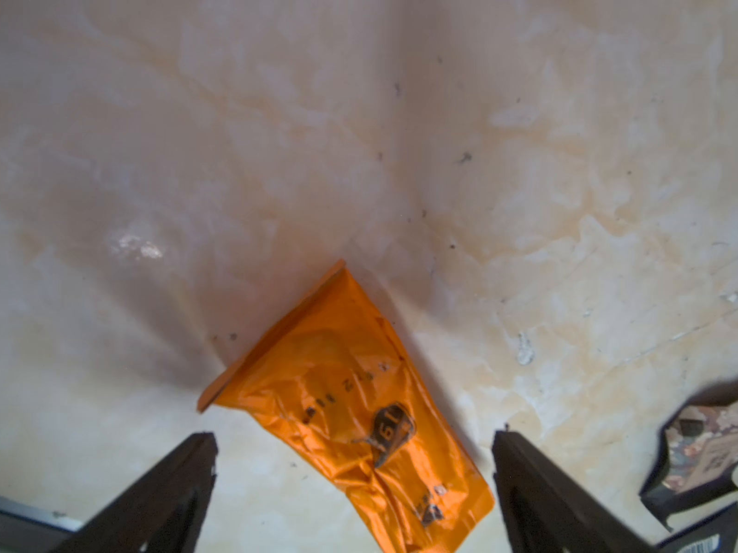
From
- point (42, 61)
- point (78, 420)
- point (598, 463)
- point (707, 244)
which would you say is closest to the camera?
point (42, 61)

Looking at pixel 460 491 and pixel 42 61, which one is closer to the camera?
pixel 42 61

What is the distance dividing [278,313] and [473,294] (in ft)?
0.248

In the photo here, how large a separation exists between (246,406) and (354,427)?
0.119 ft

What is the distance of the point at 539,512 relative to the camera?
2.99 inches

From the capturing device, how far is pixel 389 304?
118 mm

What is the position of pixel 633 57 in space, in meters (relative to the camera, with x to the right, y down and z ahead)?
(0.092, -0.072, 0.113)

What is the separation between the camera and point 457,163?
108mm

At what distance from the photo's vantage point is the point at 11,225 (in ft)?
0.262

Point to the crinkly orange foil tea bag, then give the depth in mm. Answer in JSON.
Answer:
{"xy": [350, 420], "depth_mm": 105}

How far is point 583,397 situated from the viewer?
16.3 cm

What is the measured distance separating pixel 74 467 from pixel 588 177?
8.43 inches

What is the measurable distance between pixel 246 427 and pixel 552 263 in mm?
137

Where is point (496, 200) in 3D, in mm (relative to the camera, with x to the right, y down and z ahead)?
(46, -26, 116)

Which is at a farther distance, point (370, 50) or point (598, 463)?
point (598, 463)

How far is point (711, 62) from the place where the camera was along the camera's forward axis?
0.121m

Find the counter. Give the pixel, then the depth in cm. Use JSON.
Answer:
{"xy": [336, 144], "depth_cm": 9.6}

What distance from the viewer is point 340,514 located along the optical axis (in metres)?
0.146

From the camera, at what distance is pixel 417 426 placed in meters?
0.120
